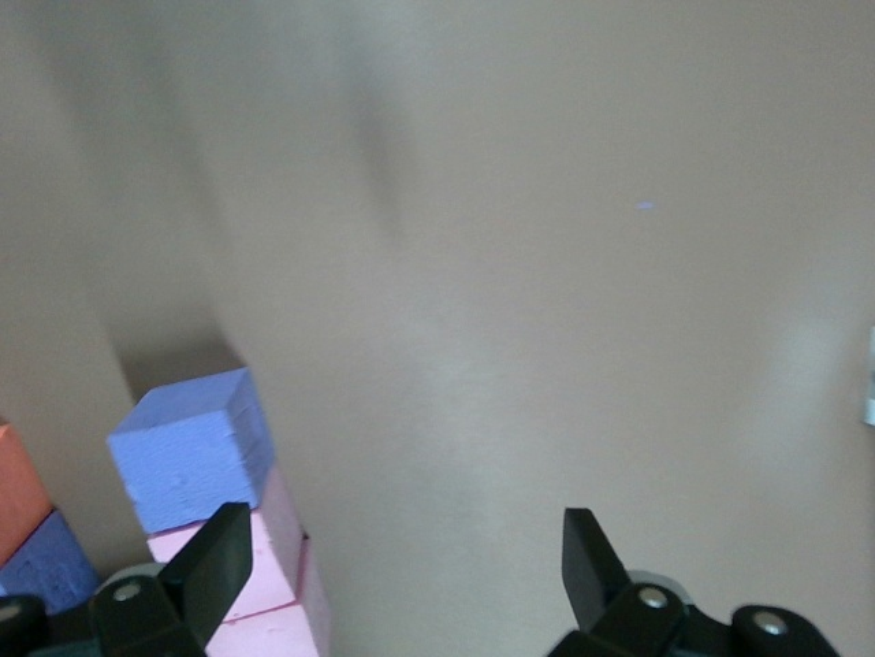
Along the approach vector, what's the offset from the TCP to the pink matte foam cube at (278, 534) (cm)? Around 12.6 cm
What's the straight-line gap from fingertip to the orange block at (25, 505) (cm)? Around 26.6 cm
Is the purple block at (193, 451) within a radius of 33 cm around the gripper fingertips? Yes
Is the pink matte foam cube at (278, 534) left or right of the gripper, and by how much (cm)? 8.1 cm left
Before grasping, in my camera's picture, do I need to go up or down to point straight at the pink matte foam cube at (278, 534)? Down
